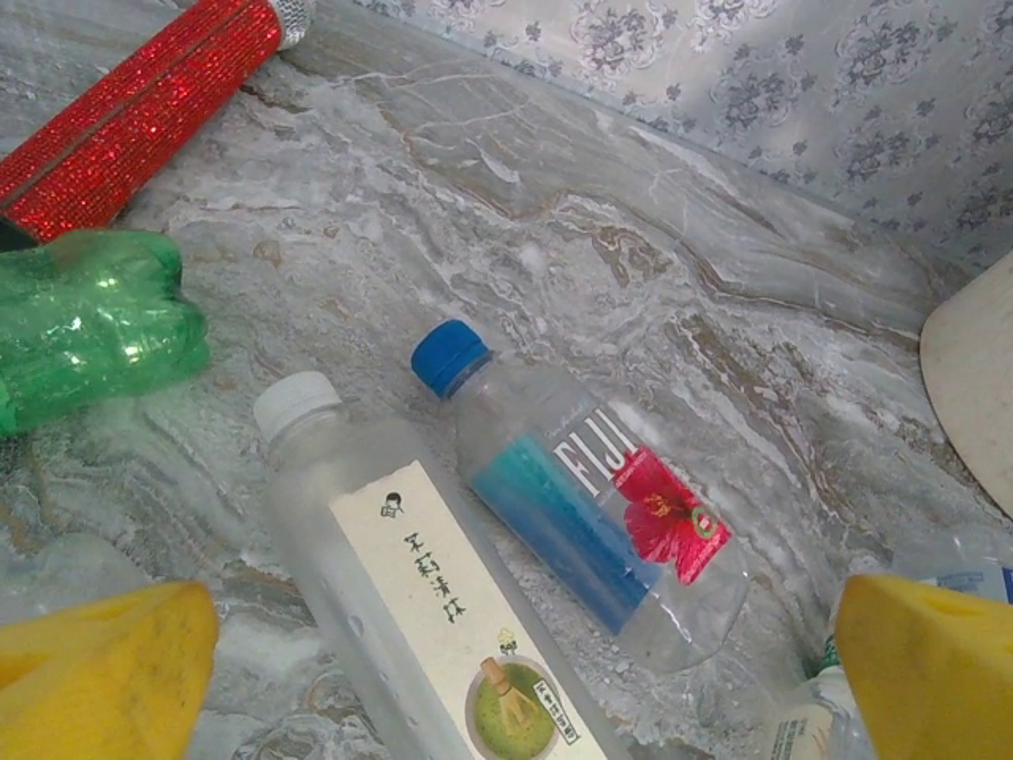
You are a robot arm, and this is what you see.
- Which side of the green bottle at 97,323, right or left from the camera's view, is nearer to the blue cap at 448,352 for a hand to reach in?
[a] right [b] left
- a
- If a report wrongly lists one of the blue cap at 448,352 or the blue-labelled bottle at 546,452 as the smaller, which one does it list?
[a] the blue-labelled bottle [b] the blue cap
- a
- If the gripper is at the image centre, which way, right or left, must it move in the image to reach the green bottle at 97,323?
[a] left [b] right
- a
